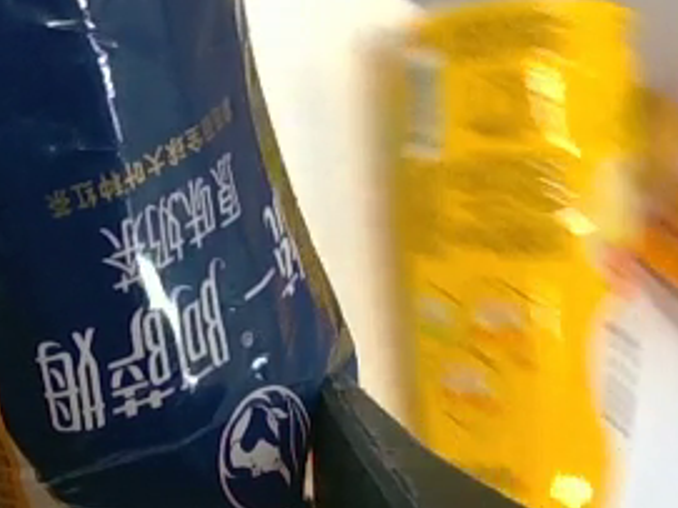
Q1. Distance of the spot at pixel (x=404, y=11) from the lens?
A1. 13.7 inches

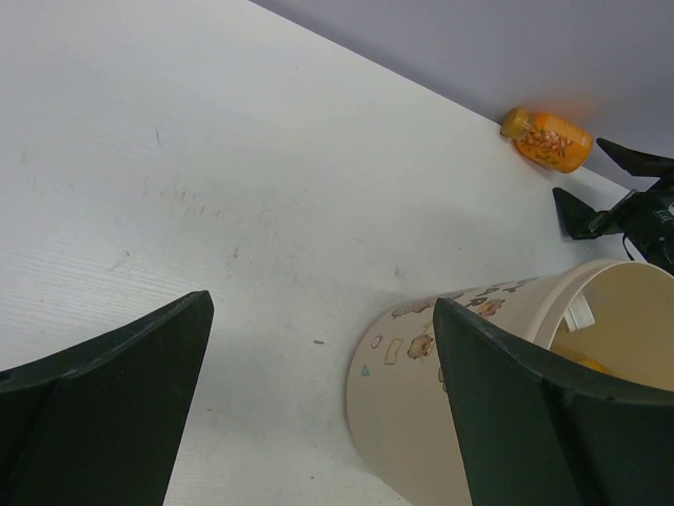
Q2. Distance of the spot at pixel (x=367, y=160) from the lens?
A2. 19.5 inches

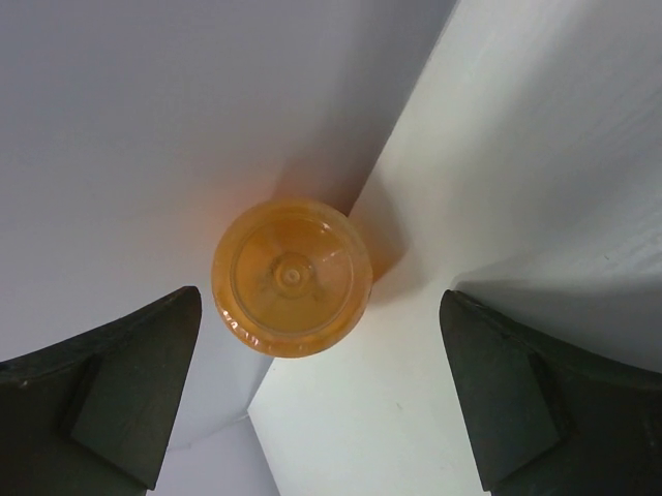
Q3. Distance of the spot at pixel (x=607, y=89) from the lens?
A3. 3.1 inches

